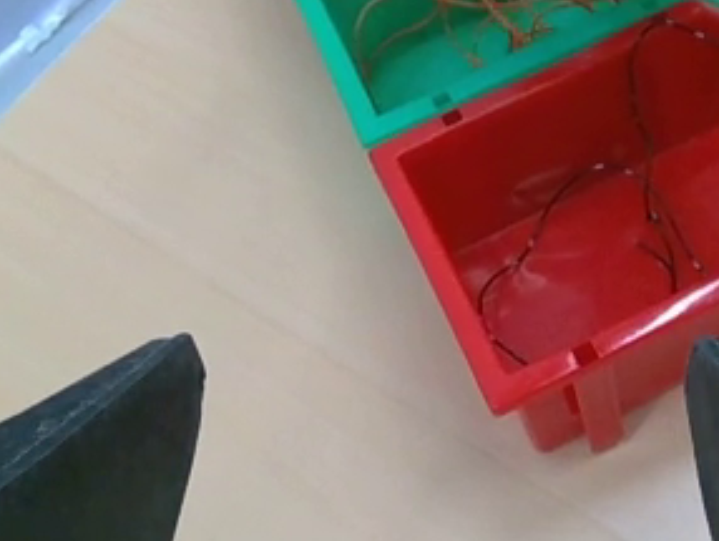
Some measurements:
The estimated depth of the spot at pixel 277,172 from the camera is 48.6 cm.
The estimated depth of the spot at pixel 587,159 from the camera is 40.6 cm.
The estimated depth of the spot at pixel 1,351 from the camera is 48.1 cm.
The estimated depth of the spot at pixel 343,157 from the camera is 47.9 cm.
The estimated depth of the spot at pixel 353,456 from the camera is 40.2 cm.
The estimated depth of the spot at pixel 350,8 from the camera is 45.9 cm.
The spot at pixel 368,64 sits 48.5 cm from the camera.
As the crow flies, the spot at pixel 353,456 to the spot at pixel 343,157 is 15.1 cm.
